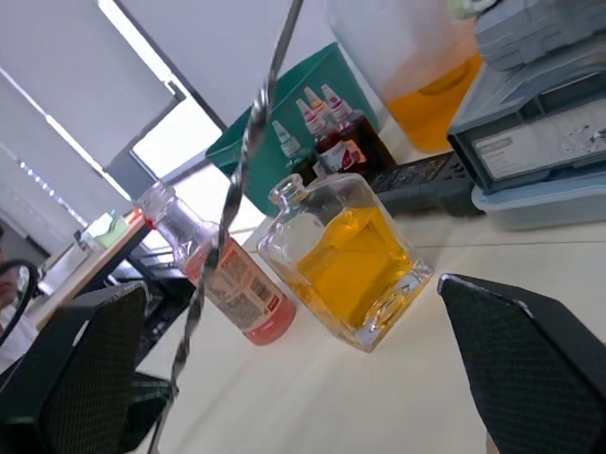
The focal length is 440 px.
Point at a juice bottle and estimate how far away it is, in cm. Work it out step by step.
Pixel: (356, 129)
Opposite edges: (343, 136), (367, 120)
Size in pixels = √((367 - 343)² + (136 - 120)²) = 29 px
Real size ≈ 3.3 cm
Distance from the camera = focal length × real size / size in pixels = 440 × 3.3 / 29 = 50.1 cm
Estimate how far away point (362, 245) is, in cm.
33.3
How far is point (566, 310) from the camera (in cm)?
7.3
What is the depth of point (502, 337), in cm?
7.8
